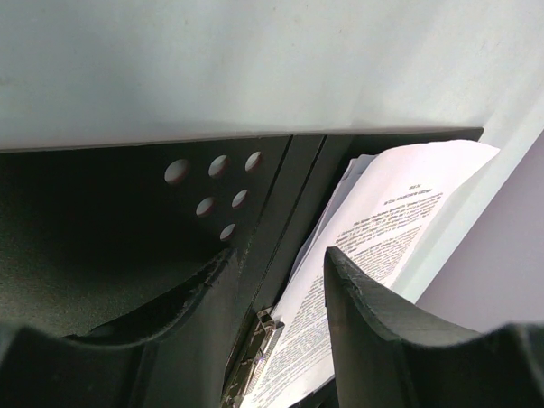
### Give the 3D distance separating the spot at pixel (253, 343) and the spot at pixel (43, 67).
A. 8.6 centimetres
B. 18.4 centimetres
B

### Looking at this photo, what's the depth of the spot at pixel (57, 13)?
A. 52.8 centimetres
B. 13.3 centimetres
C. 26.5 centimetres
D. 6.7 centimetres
D

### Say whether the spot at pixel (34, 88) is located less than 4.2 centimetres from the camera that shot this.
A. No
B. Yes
A

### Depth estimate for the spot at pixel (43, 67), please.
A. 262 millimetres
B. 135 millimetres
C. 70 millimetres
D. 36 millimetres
C

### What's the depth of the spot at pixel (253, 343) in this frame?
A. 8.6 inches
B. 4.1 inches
A

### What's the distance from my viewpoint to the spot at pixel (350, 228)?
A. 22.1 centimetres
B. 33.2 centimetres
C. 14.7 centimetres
A

